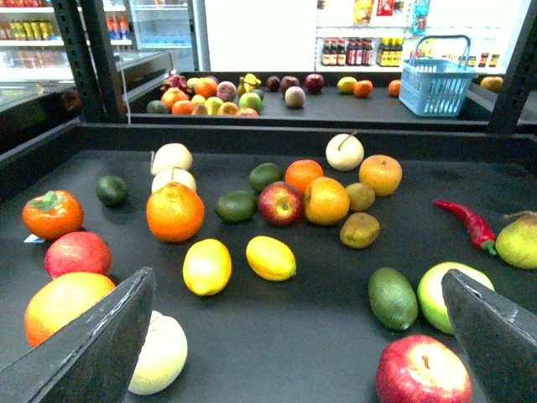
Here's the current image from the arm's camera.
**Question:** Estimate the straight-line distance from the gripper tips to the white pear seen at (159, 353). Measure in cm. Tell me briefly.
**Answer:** The white pear seen at (159, 353) is 29 centimetres away.

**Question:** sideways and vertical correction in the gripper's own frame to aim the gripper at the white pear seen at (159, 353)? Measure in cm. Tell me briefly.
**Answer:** Move 12 centimetres left and 23 centimetres down.

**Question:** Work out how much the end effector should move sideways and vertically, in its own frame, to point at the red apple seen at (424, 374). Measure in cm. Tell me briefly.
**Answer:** It's 13 centimetres right and 21 centimetres down.

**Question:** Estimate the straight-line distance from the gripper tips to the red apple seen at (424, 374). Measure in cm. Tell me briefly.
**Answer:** The red apple seen at (424, 374) is 27 centimetres away.

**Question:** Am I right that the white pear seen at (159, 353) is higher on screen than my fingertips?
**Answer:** No.

